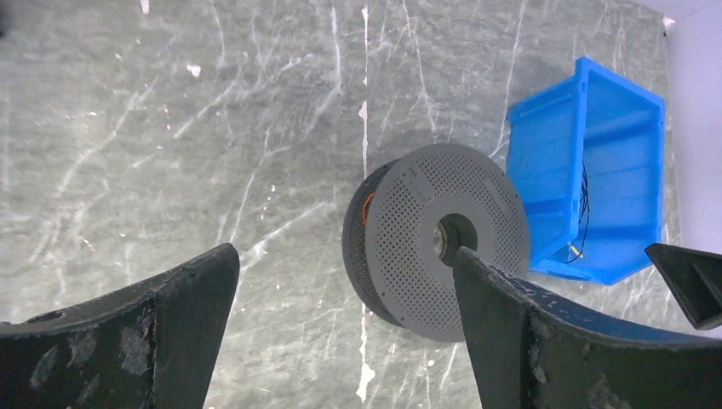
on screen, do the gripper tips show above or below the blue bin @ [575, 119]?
Below.
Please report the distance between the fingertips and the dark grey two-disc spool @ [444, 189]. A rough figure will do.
24 centimetres.
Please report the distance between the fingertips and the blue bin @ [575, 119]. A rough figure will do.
36 centimetres.
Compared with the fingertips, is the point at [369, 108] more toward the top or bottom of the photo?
Top.
